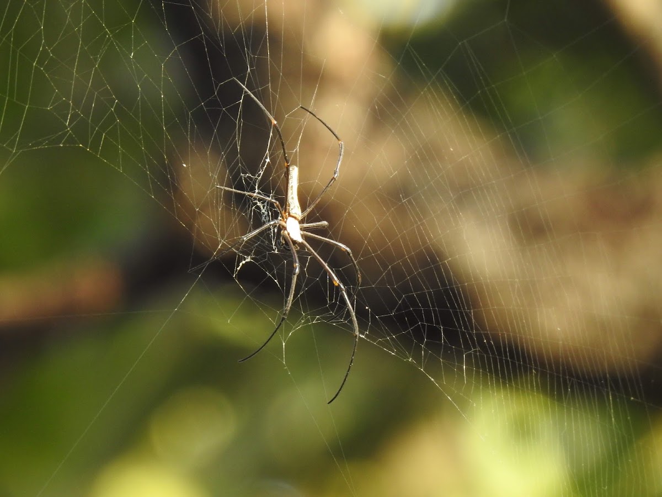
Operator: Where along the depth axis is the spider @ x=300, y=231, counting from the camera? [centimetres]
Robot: 24.3 cm
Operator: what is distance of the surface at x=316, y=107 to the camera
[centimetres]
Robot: 22.7 cm
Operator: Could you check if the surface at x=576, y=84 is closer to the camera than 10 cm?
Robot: No
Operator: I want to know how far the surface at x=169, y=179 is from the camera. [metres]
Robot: 0.211 m
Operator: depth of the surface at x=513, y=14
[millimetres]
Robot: 191 mm
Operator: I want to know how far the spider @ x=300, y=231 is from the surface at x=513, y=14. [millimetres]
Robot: 106 mm
